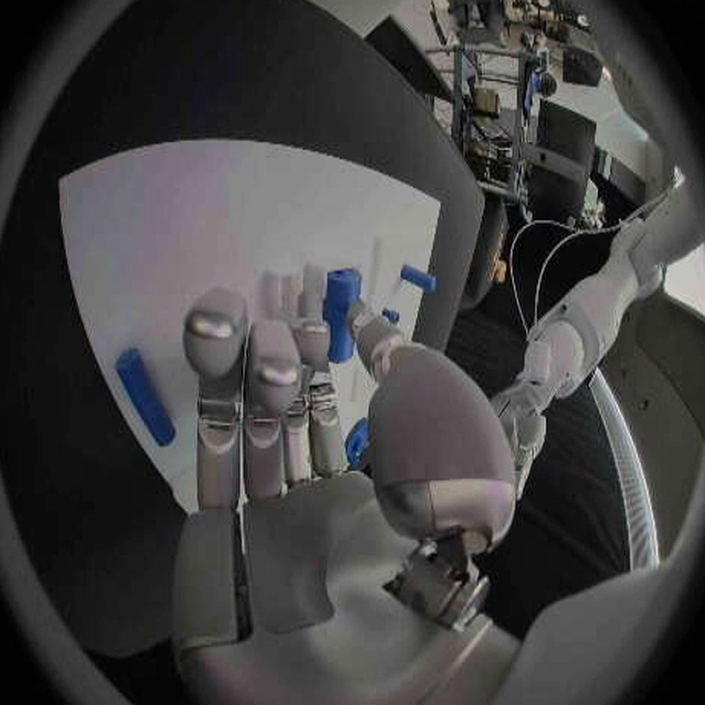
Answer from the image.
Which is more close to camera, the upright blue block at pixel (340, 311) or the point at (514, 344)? The upright blue block at pixel (340, 311).
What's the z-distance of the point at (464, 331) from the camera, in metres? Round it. 1.93 metres.
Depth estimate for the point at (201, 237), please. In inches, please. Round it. 3 inches.
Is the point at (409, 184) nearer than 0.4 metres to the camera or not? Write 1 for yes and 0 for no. 1
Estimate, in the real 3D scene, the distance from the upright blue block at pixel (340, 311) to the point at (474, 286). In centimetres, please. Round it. 134 centimetres.
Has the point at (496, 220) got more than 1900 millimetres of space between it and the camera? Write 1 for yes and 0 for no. 0
